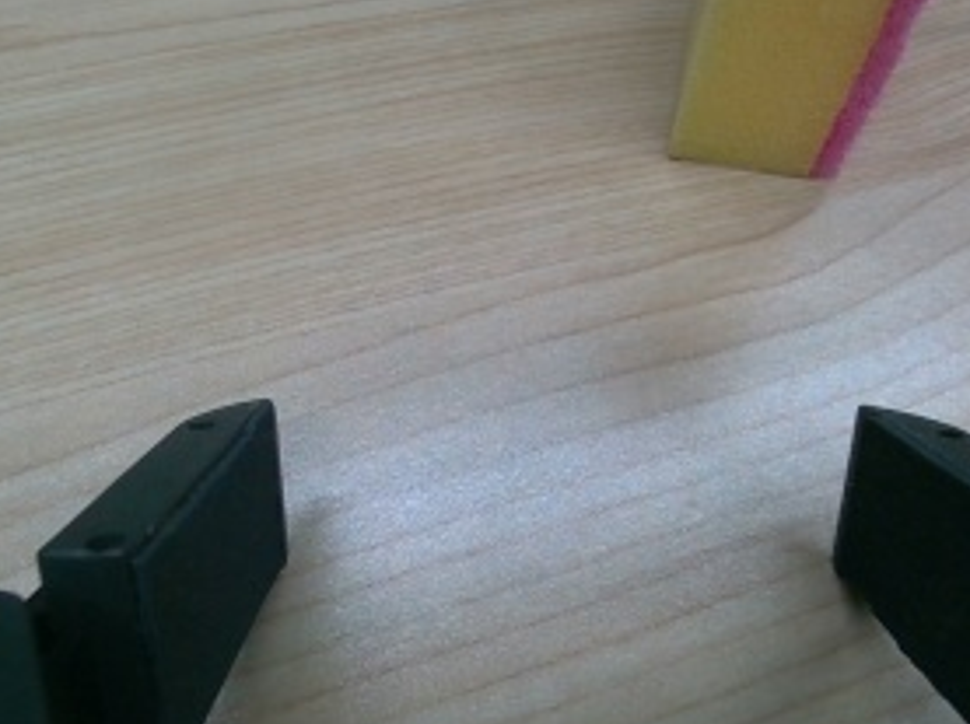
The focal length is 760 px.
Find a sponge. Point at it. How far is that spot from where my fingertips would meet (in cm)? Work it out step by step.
Where the fingertips would meet: at (552, 456), depth ≈ 11.4 cm
Sponge: at (775, 75), depth ≈ 12.2 cm
Ahead = object depth - fingertip depth = 12.2 - 11.4 = 0.8 cm
Right of the fingertips ≈ 3.7 cm
Down from the fingertips ≈ -6.1 cm
Distance = √(ahead² + right² + down²) = √(0.8² + 3.7² + (-6.1)²) = 7.2 cm
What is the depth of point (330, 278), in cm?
12.7
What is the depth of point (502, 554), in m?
0.105
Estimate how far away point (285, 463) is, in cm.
11.1
